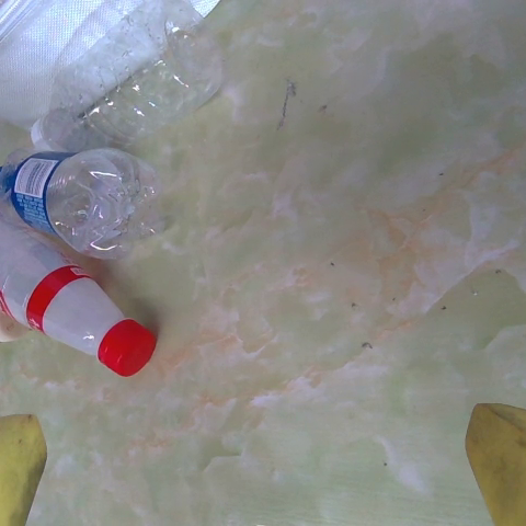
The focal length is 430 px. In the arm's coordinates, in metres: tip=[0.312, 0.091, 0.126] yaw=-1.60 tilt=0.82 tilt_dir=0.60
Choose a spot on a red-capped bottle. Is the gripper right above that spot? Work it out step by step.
Red-capped bottle: at (35, 290)
Where the gripper would land: (391, 386)
Offset right in the picture ≈ -0.195 m
Offset up in the picture ≈ 0.054 m
Picture right, in the arm's axes = (cos(yaw), sin(yaw)) = (cos(-1.60), sin(-1.60)) = (-0.029, -1.000)
Picture up, in the arm's axes = (-sin(yaw), cos(yaw)) = (1.000, -0.029)
Move = offset right × picture right + offset up × picture up = -0.195 × (-0.029, -1.000) + 0.054 × (1.000, -0.029) = (0.060, 0.193) m
Target = tip + move = (0.312, 0.091) + (0.060, 0.193) = (0.372, 0.284) m
Length of the move = √(0.060² + 0.193²) = 0.202 m
Lined up (within 0.02 m)? 0.202 ≥ 0.02, so no
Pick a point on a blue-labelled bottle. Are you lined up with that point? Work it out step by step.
Blue-labelled bottle: at (84, 196)
Where the gripper would land: (391, 386)
Offset right in the picture ≈ -0.141 m
Offset up in the picture ≈ 0.101 m
Picture right, in the arm's axes = (cos(yaw), sin(yaw)) = (cos(-1.60), sin(-1.60)) = (-0.029, -1.000)
Picture up, in the arm's axes = (-sin(yaw), cos(yaw)) = (1.000, -0.029)
Move = offset right × picture right + offset up × picture up = -0.141 × (-0.029, -1.000) + 0.101 × (1.000, -0.029) = (0.105, 0.138) m
Target = tip + move = (0.312, 0.091) + (0.105, 0.138) = (0.417, 0.229) m
Length of the move = √(0.105² + 0.138²) = 0.173 m
Lined up (within 0.02 m)? 0.173 ≥ 0.02, so no
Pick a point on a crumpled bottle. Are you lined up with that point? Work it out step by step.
Crumpled bottle: at (134, 71)
Where the gripper would land: (391, 386)
Offset right in the picture ≈ -0.143 m
Offset up in the picture ≈ 0.198 m
Picture right, in the arm's axes = (cos(yaw), sin(yaw)) = (cos(-1.60), sin(-1.60)) = (-0.029, -1.000)
Picture up, in the arm's axes = (-sin(yaw), cos(yaw)) = (1.000, -0.029)
Move = offset right × picture right + offset up × picture up = -0.143 × (-0.029, -1.000) + 0.198 × (1.000, -0.029) = (0.202, 0.137) m
Target = tip + move = (0.312, 0.091) + (0.202, 0.137) = (0.514, 0.228) m
Length of the move = √(0.202² + 0.137²) = 0.244 m
Lined up (within 0.02 m)? 0.244 ≥ 0.02, so no
